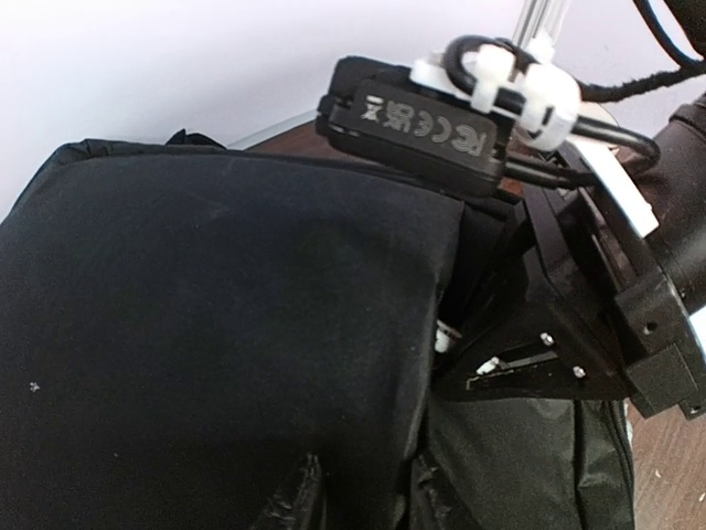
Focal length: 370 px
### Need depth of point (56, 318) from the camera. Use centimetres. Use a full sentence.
The distance between the lens and point (56, 318) is 11.9 centimeters.

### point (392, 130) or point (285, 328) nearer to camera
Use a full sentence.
Looking at point (392, 130) and point (285, 328), the camera sits closer to point (392, 130).

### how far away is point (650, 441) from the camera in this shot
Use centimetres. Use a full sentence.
The camera depth at point (650, 441) is 21.3 centimeters.

